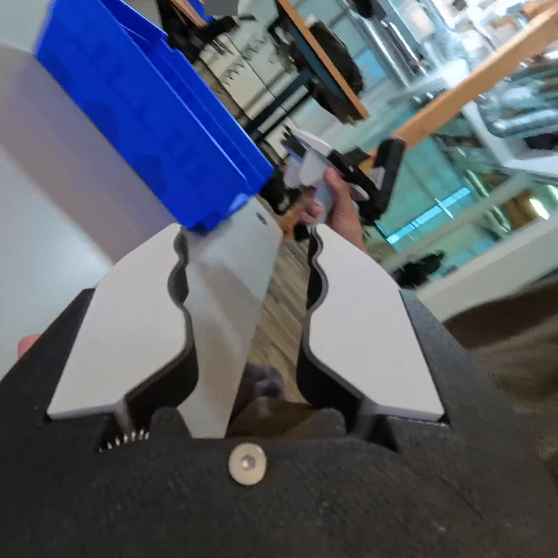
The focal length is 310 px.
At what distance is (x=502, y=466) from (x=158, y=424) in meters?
0.060

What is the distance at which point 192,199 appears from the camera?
35.3cm

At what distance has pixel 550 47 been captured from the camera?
2530mm

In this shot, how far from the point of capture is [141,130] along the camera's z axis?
0.327 m

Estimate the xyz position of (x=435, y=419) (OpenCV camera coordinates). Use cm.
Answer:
(2.9, 2.6, 6.6)

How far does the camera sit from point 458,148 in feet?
16.642

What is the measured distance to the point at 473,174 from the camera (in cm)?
505.7

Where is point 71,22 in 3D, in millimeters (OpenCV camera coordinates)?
(-219, -271, 286)

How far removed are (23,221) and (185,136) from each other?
0.603 feet

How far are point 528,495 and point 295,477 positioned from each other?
0.038 meters

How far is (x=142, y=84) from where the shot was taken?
30.2 cm

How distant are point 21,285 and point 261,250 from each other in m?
0.397

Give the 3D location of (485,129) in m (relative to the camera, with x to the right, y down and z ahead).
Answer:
(2.390, -1.790, 3.760)

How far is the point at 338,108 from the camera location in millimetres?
1907

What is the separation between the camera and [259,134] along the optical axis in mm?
2593

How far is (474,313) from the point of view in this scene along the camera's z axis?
15.58 inches
